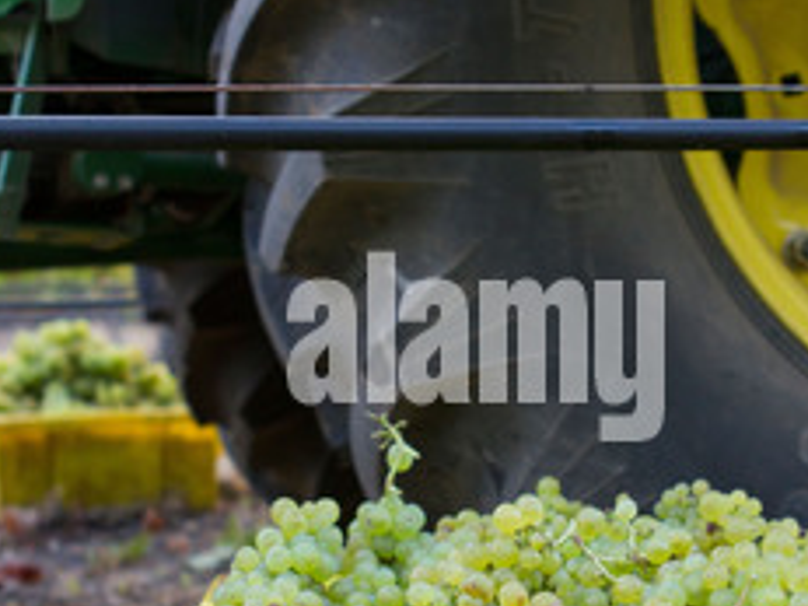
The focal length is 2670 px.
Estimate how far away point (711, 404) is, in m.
3.204
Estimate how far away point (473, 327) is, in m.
3.129
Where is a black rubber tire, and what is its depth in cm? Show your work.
Location: (239, 380)
Edges: (166, 267), (344, 502)
Size in the image = √((344 − 166)² + (502 − 267)²) = 295 px
Real size ≈ 47.7 cm
Depth = focal length × real size / size in the image = 2670 × 47.7 / 295 = 431.7 cm
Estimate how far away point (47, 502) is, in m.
5.446
